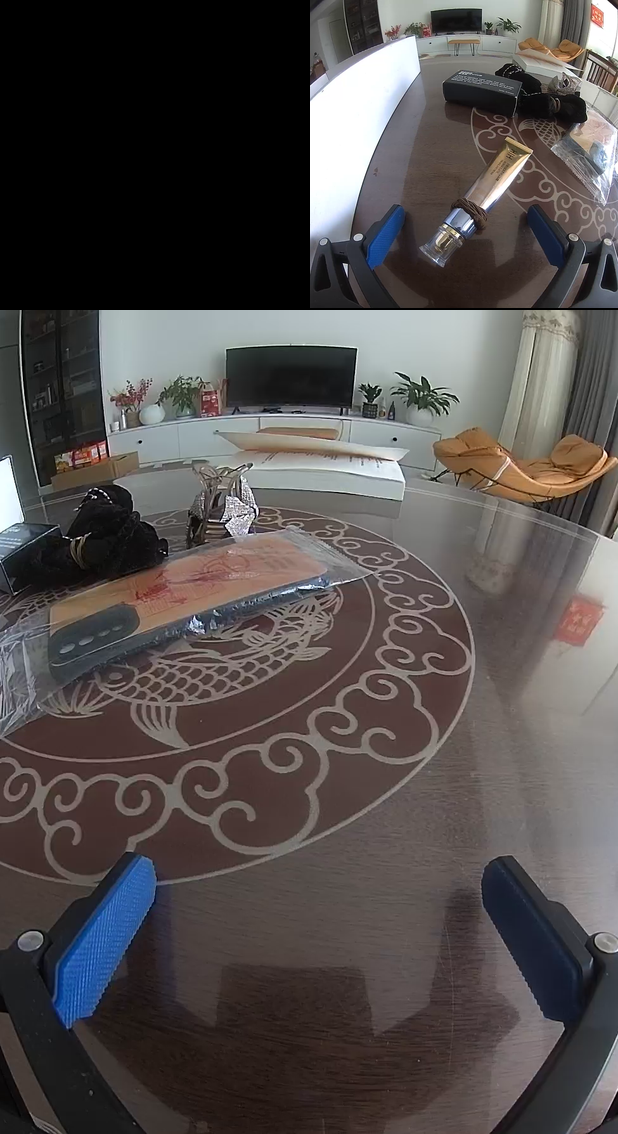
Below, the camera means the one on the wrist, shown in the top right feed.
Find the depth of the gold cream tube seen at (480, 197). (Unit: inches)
About 3.9 in from the camera.

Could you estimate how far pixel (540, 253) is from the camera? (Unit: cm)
Somewhere near 8.6 cm.

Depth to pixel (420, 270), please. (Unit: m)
I'd say 0.081 m.

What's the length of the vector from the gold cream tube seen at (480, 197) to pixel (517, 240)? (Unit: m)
About 0.049 m, straight-line.

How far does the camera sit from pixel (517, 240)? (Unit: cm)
The camera is 9.5 cm from pixel (517, 240).

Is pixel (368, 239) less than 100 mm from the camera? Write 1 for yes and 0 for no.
1

